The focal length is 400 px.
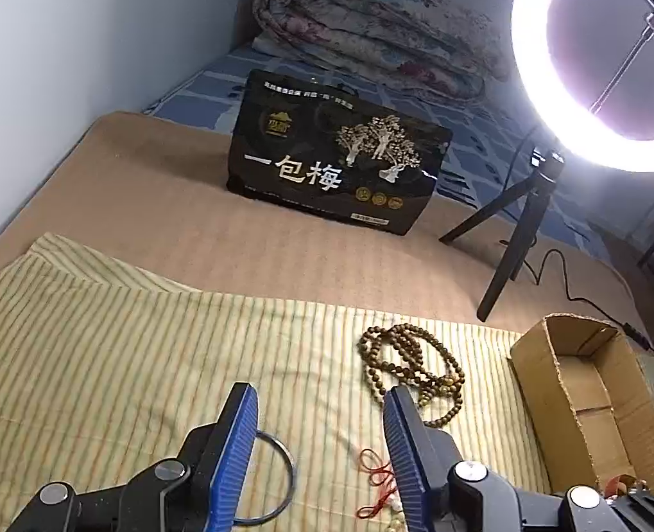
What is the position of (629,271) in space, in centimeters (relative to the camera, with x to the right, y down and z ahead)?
(151.2, -0.4, 155.8)

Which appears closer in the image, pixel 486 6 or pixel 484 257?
pixel 484 257

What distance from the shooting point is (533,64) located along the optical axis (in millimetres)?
301

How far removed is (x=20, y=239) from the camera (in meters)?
0.307

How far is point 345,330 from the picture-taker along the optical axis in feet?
1.166

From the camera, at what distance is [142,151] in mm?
463

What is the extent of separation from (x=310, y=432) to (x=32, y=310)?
0.822 ft

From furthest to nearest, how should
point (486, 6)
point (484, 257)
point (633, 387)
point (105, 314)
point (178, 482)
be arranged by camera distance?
point (486, 6), point (484, 257), point (633, 387), point (105, 314), point (178, 482)

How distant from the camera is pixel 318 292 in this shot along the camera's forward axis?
1.259 ft

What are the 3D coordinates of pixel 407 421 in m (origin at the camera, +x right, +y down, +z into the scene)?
(0.021, 0.040, 0.097)

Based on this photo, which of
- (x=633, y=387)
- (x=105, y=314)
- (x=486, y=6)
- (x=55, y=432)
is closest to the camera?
(x=55, y=432)

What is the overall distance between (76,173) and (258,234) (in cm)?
24.0

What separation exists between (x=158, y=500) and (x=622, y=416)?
50.7cm

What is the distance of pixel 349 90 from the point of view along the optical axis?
3.021 ft

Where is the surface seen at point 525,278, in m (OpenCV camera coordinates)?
(0.289, 0.014, 0.525)

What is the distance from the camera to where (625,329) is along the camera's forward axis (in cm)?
52.2

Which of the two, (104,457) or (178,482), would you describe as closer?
(178,482)

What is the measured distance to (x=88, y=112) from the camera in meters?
0.440

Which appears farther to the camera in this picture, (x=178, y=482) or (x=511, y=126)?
(x=511, y=126)

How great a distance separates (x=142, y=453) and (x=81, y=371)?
7.9 centimetres

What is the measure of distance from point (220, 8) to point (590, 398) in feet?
3.370

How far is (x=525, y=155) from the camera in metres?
1.062

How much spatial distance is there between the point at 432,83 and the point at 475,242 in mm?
710
